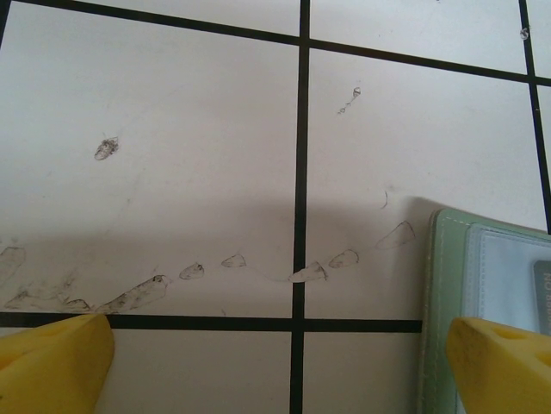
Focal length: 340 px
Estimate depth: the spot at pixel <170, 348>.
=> ~98mm
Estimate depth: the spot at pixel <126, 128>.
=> ~108mm
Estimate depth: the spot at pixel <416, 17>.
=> ~138mm
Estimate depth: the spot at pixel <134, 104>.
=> ~110mm
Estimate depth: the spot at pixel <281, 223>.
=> ~111mm
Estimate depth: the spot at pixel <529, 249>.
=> ~122mm
